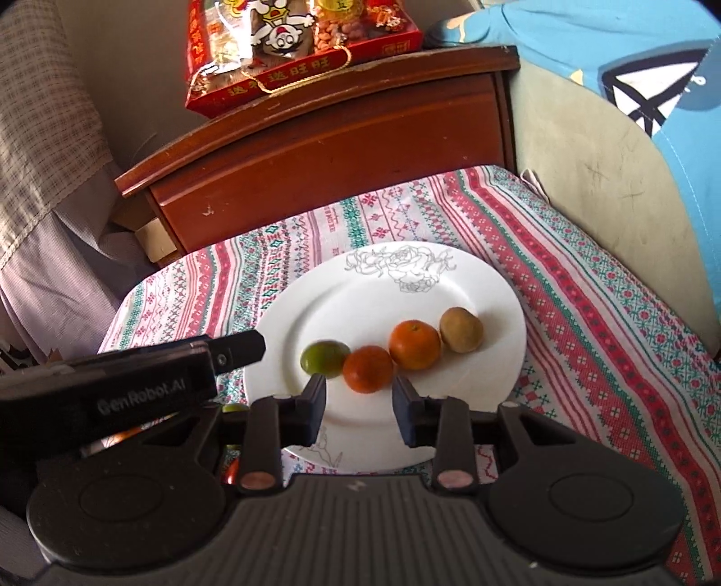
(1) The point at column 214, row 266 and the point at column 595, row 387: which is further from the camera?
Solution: The point at column 214, row 266.
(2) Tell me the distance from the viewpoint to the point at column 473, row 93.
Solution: 31.0 cm.
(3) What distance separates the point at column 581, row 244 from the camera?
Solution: 23.8 cm.
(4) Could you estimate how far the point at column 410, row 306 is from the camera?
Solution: 25.9 cm.
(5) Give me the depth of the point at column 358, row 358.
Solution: 20.3 cm.
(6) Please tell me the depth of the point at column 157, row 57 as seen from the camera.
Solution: 50.9 cm.
